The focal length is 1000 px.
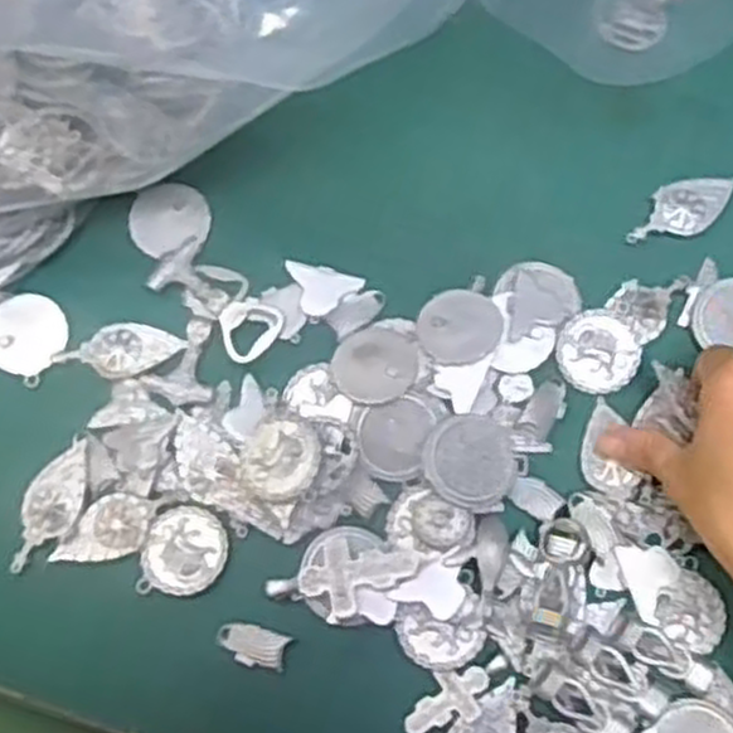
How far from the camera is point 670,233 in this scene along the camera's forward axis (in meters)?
0.47

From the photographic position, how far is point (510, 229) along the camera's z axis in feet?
1.54

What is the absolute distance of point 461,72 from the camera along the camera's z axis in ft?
1.59

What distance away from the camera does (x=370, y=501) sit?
430 mm

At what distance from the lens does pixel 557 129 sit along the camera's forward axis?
0.48 meters

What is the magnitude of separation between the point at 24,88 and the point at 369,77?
0.16 metres

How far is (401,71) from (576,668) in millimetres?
286

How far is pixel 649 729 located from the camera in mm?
407

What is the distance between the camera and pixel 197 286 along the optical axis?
1.508 ft

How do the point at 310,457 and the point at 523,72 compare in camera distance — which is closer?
the point at 310,457

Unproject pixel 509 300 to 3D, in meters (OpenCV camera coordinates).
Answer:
(0.065, -0.030, 0.453)

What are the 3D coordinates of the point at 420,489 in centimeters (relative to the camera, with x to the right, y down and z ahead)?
(2.4, 5.4, 43.8)

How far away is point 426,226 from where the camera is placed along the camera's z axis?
1.551ft

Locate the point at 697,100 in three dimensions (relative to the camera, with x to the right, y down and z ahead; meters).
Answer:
(0.160, -0.129, 0.482)

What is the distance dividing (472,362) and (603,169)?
116 millimetres

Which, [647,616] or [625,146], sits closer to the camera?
[647,616]

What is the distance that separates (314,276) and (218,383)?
66mm

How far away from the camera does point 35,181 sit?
1.337 ft

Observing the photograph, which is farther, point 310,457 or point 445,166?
point 445,166

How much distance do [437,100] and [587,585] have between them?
0.780ft

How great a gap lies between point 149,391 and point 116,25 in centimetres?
15.5
